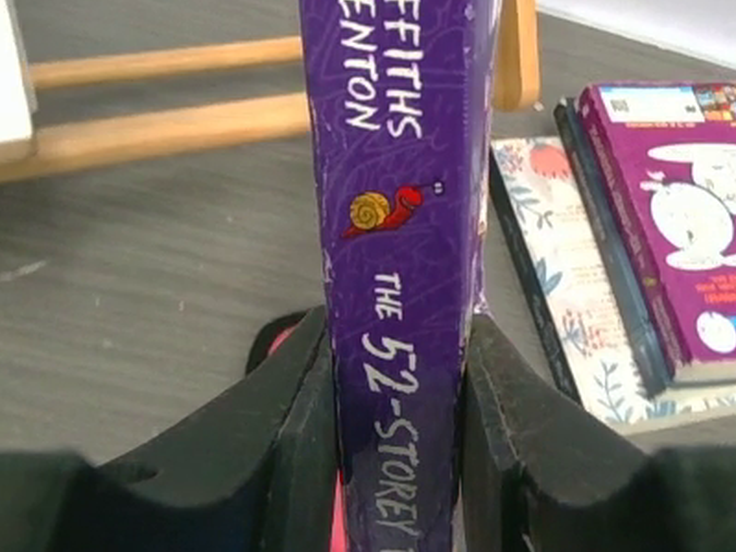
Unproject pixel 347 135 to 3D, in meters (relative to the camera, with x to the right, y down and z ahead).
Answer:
(-0.002, -0.016, 0.091)

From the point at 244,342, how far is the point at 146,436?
0.07 metres

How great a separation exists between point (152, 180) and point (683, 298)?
310 millimetres

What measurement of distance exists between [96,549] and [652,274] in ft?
1.42

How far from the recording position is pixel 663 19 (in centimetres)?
64.6

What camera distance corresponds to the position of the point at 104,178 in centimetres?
47.0

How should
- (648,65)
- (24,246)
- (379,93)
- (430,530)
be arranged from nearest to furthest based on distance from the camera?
1. (379,93)
2. (430,530)
3. (24,246)
4. (648,65)

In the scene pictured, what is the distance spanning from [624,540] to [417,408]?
73 mm

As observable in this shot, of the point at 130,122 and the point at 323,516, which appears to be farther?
the point at 130,122

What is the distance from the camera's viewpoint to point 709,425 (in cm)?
46.7

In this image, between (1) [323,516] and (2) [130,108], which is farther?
(2) [130,108]

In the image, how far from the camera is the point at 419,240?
0.10m

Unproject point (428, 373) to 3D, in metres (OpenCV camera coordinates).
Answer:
(0.009, 0.014, 0.113)

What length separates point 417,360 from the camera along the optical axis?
0.365 ft

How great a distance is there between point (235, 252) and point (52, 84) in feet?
0.45

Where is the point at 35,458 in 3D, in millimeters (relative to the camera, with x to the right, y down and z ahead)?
(-15, 8, 37)

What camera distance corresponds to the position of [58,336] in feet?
1.37

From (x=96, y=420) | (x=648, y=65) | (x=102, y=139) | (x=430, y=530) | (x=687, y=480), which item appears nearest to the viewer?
(x=687, y=480)

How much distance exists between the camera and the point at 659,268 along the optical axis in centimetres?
43.6

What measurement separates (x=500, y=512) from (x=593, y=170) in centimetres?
44.3

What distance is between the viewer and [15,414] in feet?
1.29

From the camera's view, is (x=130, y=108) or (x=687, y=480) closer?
(x=687, y=480)

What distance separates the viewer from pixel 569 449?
8.2 cm
